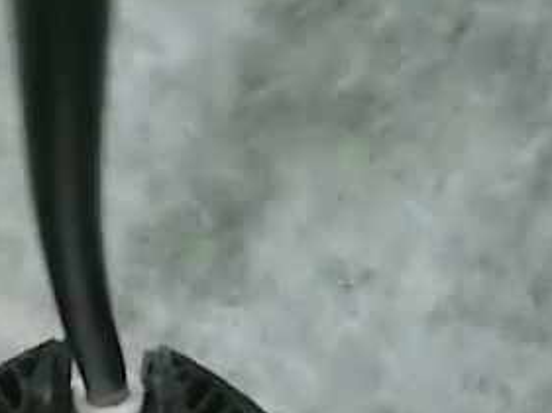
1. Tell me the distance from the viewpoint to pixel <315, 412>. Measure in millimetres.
178
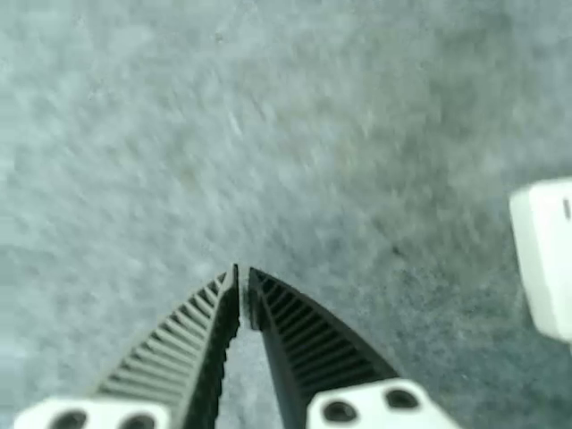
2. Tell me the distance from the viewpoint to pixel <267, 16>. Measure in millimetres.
167
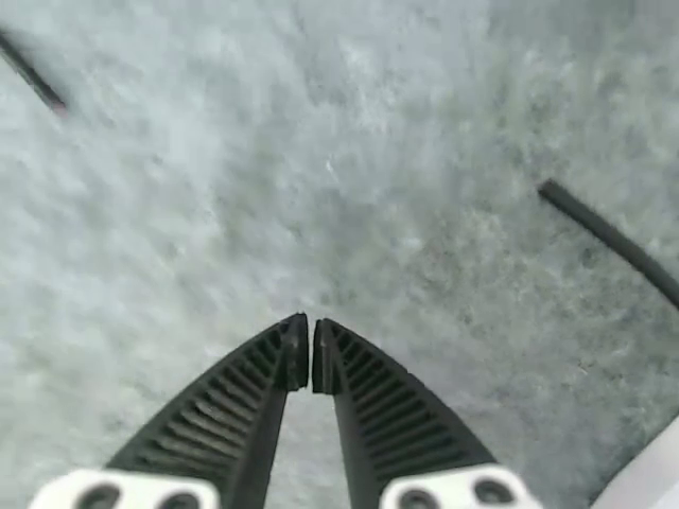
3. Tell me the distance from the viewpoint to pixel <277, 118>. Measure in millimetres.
132
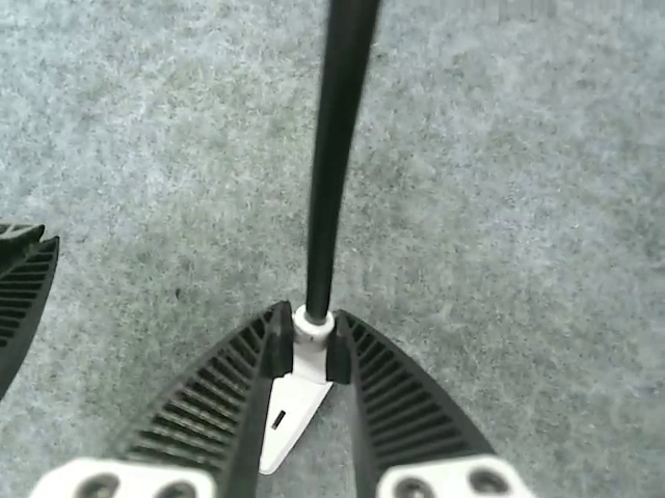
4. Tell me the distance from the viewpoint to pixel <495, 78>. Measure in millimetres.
184
